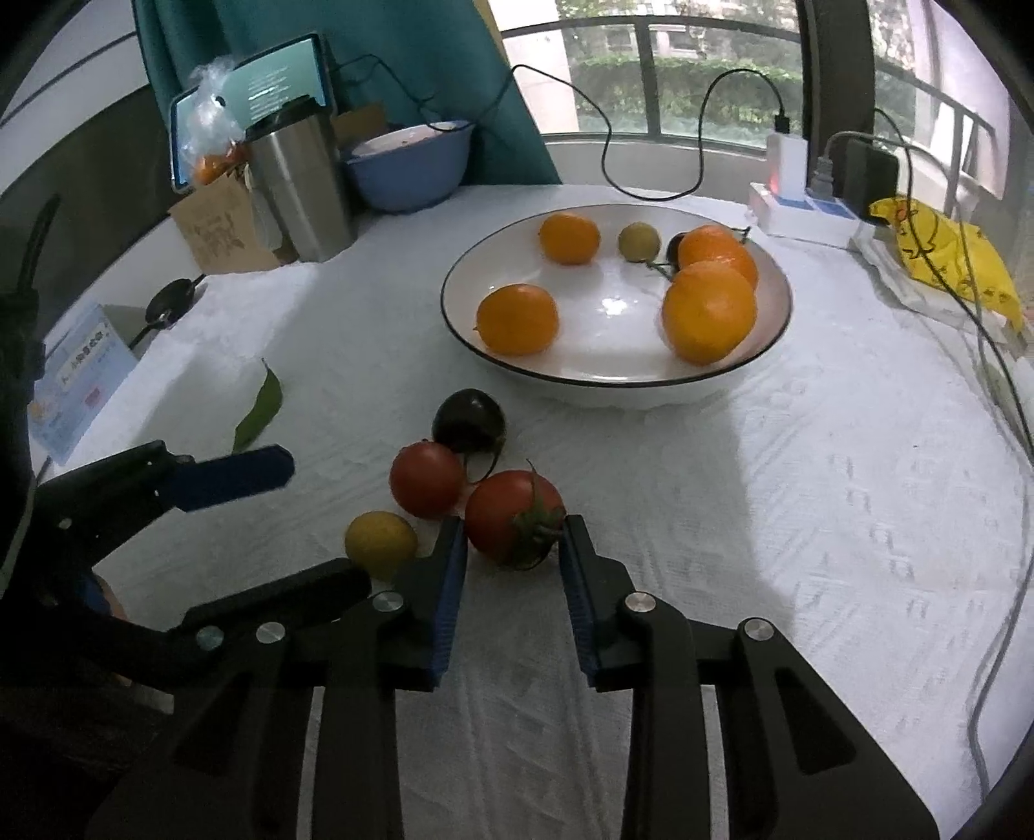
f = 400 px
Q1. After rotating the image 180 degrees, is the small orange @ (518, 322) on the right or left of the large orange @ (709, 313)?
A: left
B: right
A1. B

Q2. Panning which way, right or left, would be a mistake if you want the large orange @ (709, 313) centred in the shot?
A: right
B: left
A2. B

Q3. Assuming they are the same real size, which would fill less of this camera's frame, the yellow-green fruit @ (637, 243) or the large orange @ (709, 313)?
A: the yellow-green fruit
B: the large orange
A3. A

